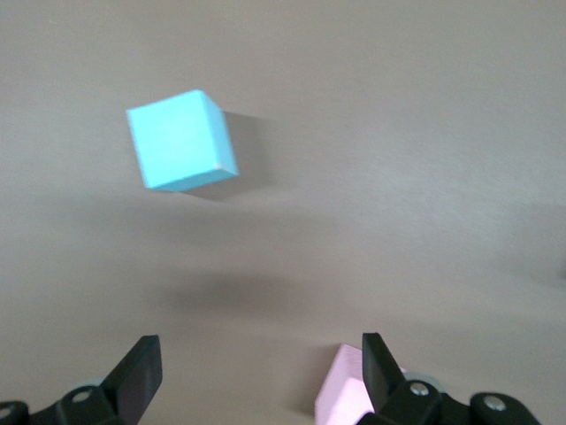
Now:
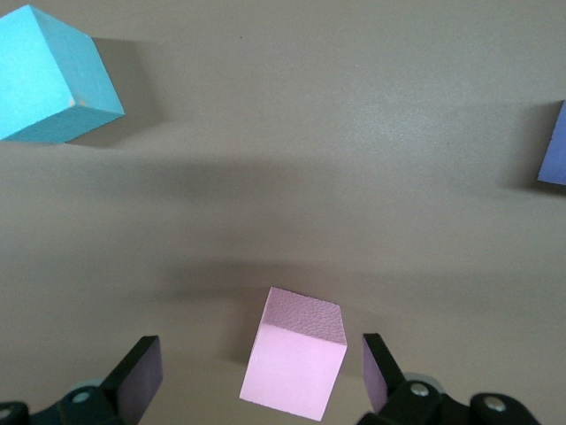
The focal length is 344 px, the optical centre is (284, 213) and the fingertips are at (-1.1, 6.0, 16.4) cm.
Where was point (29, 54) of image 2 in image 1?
[191, 125]
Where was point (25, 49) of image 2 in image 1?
[189, 121]
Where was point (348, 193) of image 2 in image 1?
[422, 266]
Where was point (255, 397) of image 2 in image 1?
out of view
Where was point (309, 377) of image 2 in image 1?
out of view
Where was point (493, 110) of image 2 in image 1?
[556, 211]
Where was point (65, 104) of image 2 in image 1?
[209, 166]
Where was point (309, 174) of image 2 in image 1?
[390, 245]
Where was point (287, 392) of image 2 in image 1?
out of view
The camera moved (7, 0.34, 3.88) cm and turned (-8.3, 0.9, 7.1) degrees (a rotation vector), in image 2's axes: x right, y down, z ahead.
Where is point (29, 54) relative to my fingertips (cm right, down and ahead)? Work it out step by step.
In image 1: (191, 125)
Lens distortion: small
With the camera's turn undone = (191, 125) rotated by (8.3, -0.9, -7.1) degrees = (167, 83)
Shift in x = 167 - 29 = 138 px
Pixels from centre = 167 - 284 = -117 px
Depth = (focal length * move right - pixels from centre * move ahead) / shift = (344 * 7 - (-117) * 3.88) / 138 = (2408 - (-453.96)) / 138 = 2861.96 / 138 = 20.7 cm
Right of the camera: about -15.6 cm
Down from the camera: about -9.7 cm
Offset = (right, down, depth) - fingertips = (-15.6, -9.7, 20.7) - (-1.1, 6.0, 16.4) = (-14.5, -15.7, 4.3) cm
Between the fingers? no
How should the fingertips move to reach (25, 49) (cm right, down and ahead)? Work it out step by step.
In image 1: (189, 121)
Lens distortion: small
With the camera's turn undone = (189, 121) rotated by (8.3, -0.9, -7.1) degrees = (164, 78)
Shift in x = 164 - 25 = 139 px
Pixels from centre = 164 - 284 = -120 px
Depth = (focal length * move right - pixels from centre * move ahead) / shift = (344 * 7 - (-120) * 3.88) / 139 = (2408 - (-465.6)) / 139 = 2873.6 / 139 = 20.7 cm
Right of the camera: about -15.8 cm
Down from the camera: about -10.0 cm
Offset = (right, down, depth) - fingertips = (-15.8, -10.0, 20.7) - (-1.1, 6.0, 16.4) = (-14.7, -16.0, 4.3) cm
Between the fingers? no
